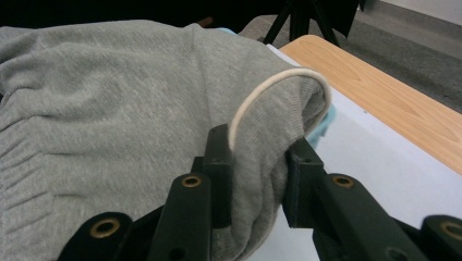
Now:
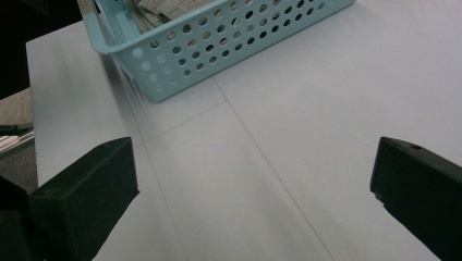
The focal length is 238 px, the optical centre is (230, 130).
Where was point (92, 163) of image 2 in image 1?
on the gripper
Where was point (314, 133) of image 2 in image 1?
out of view
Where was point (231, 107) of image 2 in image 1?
out of view
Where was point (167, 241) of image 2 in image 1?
out of view
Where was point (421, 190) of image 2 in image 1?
on the gripper
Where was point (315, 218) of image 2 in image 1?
out of view
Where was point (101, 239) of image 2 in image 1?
on the gripper
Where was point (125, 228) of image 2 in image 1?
out of view
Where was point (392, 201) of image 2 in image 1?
on the gripper
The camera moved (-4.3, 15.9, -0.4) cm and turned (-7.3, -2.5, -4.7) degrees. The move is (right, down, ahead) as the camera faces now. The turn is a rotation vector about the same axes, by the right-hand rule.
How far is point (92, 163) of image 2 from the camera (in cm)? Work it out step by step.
In image 1: it moves with the camera, so can't triangulate
Depth by eye ≈ 6.7 cm
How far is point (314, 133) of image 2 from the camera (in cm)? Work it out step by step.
In image 1: out of view, so can't triangulate
Depth by eye ≈ 21.0 cm
